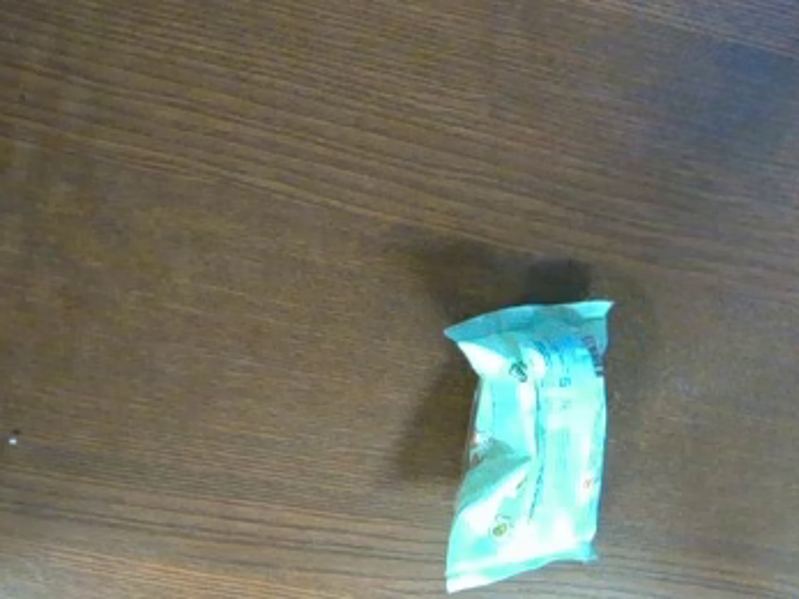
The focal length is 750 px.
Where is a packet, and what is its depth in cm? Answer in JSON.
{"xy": [530, 346], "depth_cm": 29.7}
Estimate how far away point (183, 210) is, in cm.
32.8
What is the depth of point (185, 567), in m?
0.356
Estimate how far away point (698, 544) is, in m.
0.366
